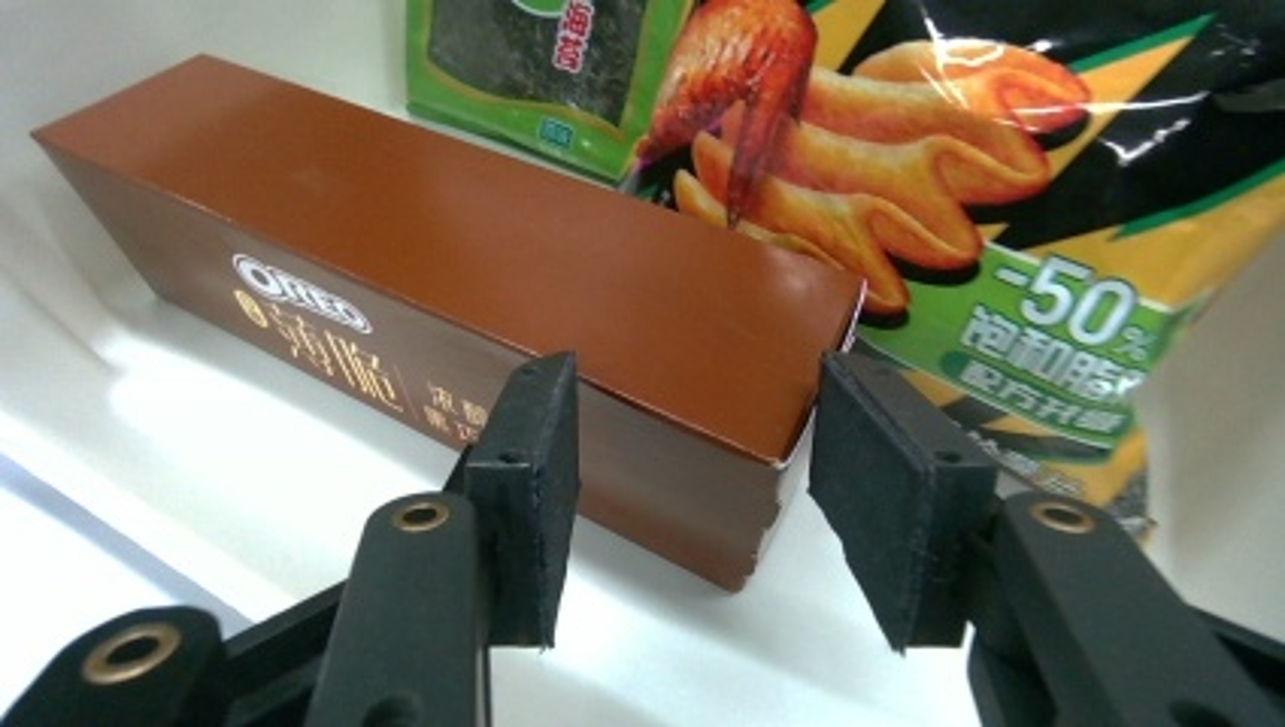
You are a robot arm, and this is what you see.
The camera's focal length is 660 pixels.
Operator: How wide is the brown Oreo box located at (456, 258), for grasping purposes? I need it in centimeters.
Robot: 6.7 cm.
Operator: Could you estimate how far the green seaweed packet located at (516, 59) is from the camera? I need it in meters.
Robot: 0.218 m.
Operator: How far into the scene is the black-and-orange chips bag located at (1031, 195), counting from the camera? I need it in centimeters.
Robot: 11.4 cm.
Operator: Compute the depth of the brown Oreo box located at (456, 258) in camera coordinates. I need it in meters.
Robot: 0.130 m.
